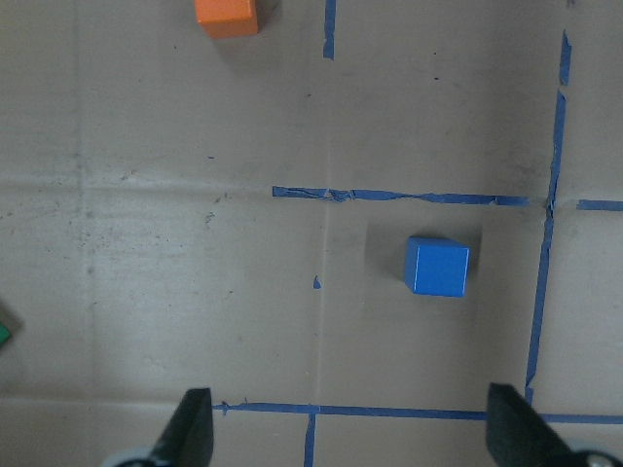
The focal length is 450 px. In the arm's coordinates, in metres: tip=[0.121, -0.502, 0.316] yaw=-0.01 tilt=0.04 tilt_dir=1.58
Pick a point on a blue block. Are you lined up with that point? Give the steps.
Blue block: at (435, 265)
Going straight down, the gripper lands at: (326, 266)
Gap right in the image ≈ 0.102 m
Gap up in the image ≈ 0.007 m
Image right, in the arm's axes = (cos(yaw), sin(yaw)) = (cos(-0.01), sin(-0.01)) = (1.000, -0.010)
Image up, in the arm's axes = (-sin(yaw), cos(yaw)) = (0.010, 1.000)
Move = gap right × image right + gap up × image up = 0.102 × (1.000, -0.010) + 0.007 × (0.010, 1.000) = (0.102, 0.006) m
Goal = tip + move = (0.121, -0.502) + (0.102, 0.006) = (0.223, -0.496) m
Length of the move = √(0.102² + 0.006²) = 0.102 m
Lined up (within 0.02 m)? 0.102 ≥ 0.02, so no
